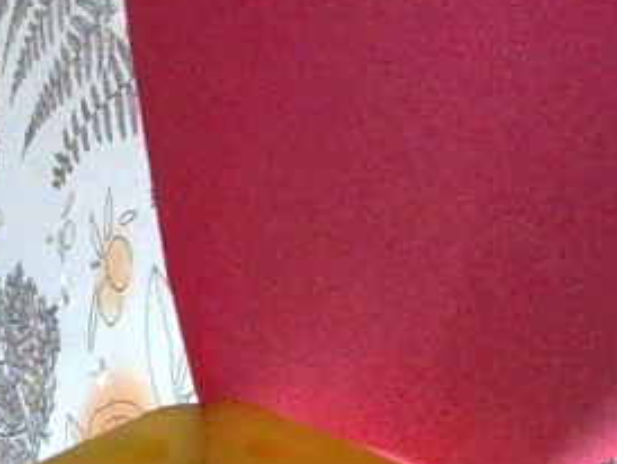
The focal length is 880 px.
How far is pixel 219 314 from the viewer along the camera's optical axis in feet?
0.334

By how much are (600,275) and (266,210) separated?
0.035 m

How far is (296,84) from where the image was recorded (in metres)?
0.096

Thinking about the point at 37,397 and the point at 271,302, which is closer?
the point at 271,302

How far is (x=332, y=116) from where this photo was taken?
0.312 feet

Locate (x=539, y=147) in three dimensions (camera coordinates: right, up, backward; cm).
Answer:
(2.1, 0.8, -8.4)

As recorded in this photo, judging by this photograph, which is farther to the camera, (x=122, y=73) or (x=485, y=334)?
(x=122, y=73)

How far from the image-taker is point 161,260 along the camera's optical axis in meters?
0.158

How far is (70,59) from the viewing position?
193 millimetres

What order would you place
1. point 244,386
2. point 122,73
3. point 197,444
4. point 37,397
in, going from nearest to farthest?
point 197,444
point 244,386
point 122,73
point 37,397

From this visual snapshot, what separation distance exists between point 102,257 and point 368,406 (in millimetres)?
90

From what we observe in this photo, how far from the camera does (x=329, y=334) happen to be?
3.93 inches

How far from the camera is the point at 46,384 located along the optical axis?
7.65 inches

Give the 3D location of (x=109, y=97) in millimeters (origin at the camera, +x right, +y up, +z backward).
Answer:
(-41, 28, -177)

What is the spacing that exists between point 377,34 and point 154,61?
2.6 centimetres

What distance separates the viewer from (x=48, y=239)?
0.648 ft

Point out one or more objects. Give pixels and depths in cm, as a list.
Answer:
- paper (480, 25): 8.5 cm

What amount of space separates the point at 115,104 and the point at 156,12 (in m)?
0.081
